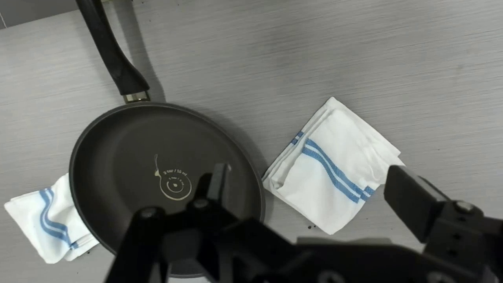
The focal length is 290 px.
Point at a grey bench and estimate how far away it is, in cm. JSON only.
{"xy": [393, 59], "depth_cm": 39.0}
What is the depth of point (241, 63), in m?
0.415
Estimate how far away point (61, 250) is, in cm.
54.9
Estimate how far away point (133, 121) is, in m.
0.465
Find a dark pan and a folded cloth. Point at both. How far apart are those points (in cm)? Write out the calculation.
Dark pan: pixel (141, 146), depth ≈ 48.4 cm
Folded cloth: pixel (333, 164), depth ≈ 43.4 cm
Gap across the image ≈ 31.0 cm
Depth gap = 48.4 - 43.4 = 5.0 cm
Distance = √(gap across the image² + depth gap²) = √(31.0² + 5.0²) = 31.4 cm
